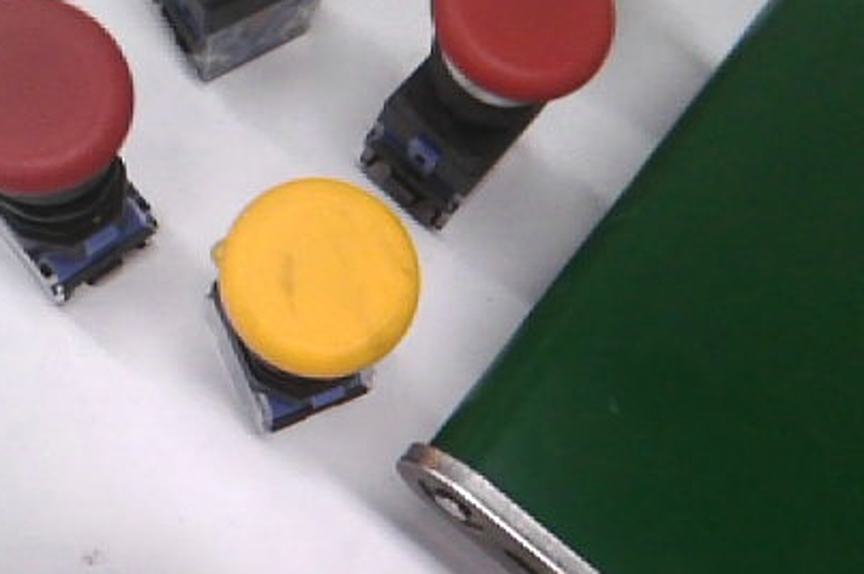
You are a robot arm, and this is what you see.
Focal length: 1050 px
The true width of the yellow button located at <318, 266> is 3.8 cm.
Taking depth into account, the yellow button located at <318, 266> and the red button located at <22, 84> are 6.2 cm apart.
